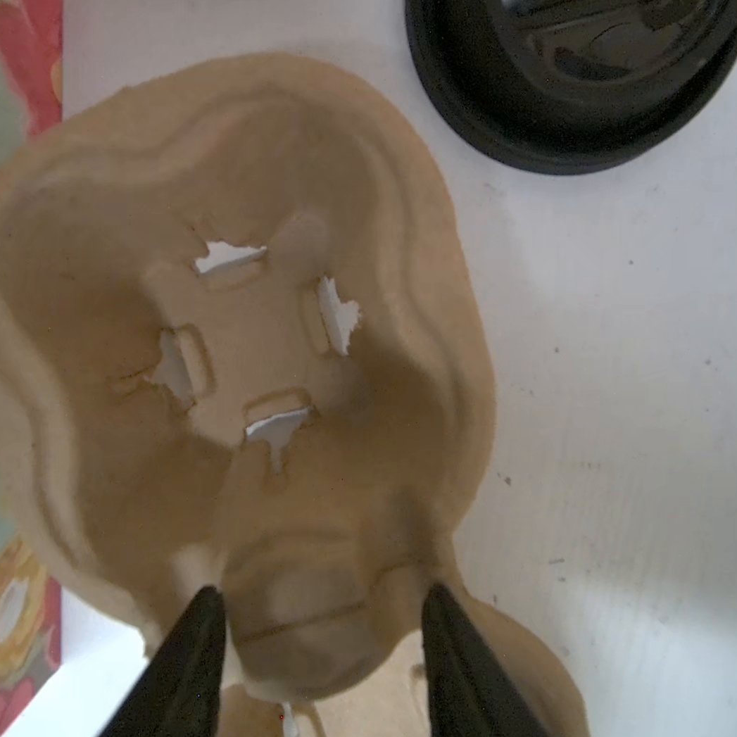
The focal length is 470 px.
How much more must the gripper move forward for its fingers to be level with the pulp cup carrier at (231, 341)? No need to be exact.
6 centimeters.
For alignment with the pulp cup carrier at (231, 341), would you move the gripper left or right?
My answer: left.
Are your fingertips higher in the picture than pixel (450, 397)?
No.
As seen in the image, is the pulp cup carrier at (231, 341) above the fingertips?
Yes.
